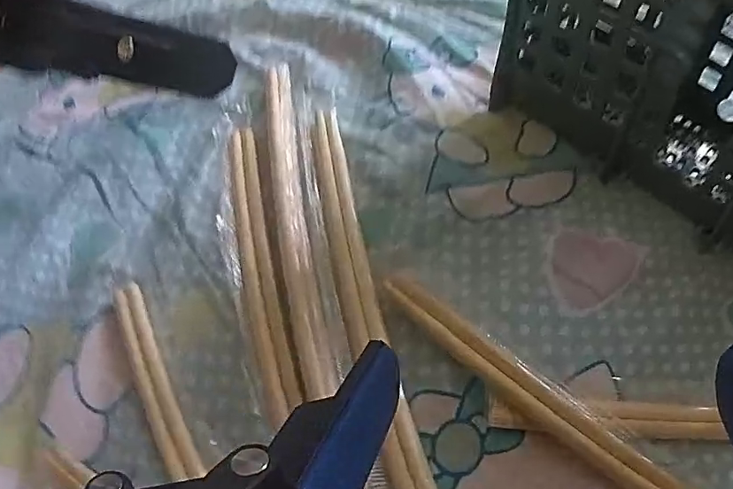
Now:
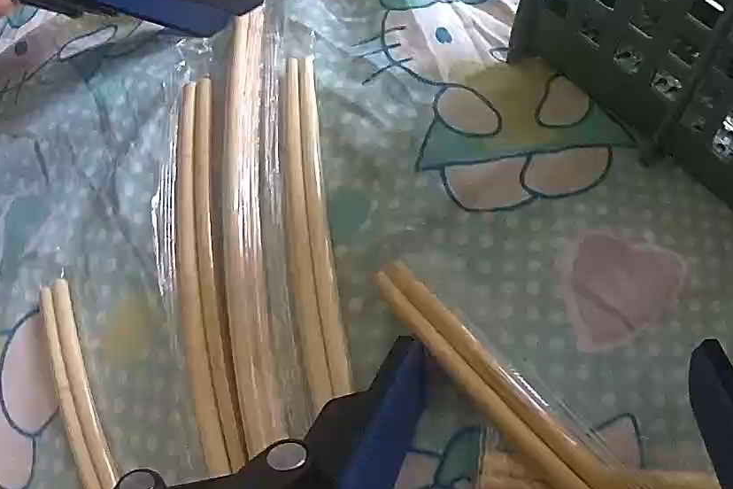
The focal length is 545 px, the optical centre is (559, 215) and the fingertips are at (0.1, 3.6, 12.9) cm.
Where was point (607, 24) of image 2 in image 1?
[565, 72]
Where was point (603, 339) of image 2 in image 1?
[579, 307]
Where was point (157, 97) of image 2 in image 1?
[206, 143]
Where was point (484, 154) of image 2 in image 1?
[477, 178]
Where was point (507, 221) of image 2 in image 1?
[500, 225]
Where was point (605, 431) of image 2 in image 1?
[586, 374]
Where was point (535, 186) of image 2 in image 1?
[518, 200]
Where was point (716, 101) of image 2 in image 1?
[652, 123]
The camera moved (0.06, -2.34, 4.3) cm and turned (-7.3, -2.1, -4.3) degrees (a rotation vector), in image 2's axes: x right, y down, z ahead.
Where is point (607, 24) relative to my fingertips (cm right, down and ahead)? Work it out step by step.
Same point in image 1: (565, 72)
Lens distortion: too large to triangulate
Depth by eye ≈ 15.3 cm
Right of the camera ≈ 1.4 cm
Down from the camera ≈ -5.6 cm
From the fingertips = (right, down, depth) - fingertips = (1.4, -5.6, 15.3) - (0.1, 3.6, 12.9) = (1.3, -9.2, 2.4) cm
Would the fingertips close on that exact spot? no
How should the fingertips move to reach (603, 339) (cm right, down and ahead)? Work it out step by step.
Same point in image 1: (579, 307)
Lens distortion: small
With the camera's turn undone = (579, 307) rotated by (7.3, 2.1, 4.3) degrees = (594, 239)
Shift in y = 239 - 339 = -100 px
Pixels from centre = 239 - 215 = 24 px
Depth = (focal length * move down - pixels from centre * move ahead) / shift = (545 * (-2.34) - 24 * 4.3) / (-100) = (-1275.3 - 103.2) / (-100) = -1378.5 / (-100) = 13.8 cm
Right of the camera = (x - centre x) * depth / focal length = (603 - 559) * 13.8 / 545 = 1.1 cm
Down from the camera = (y - centre y) * depth / focal length = (339 - 215) * 13.8 / 545 = 3.1 cm
From the fingertips = (right, down, depth) - fingertips = (1.1, 3.1, 13.8) - (0.1, 3.6, 12.9) = (1.0, -0.5, 0.9) cm
Would the fingertips close on that exact spot? maybe
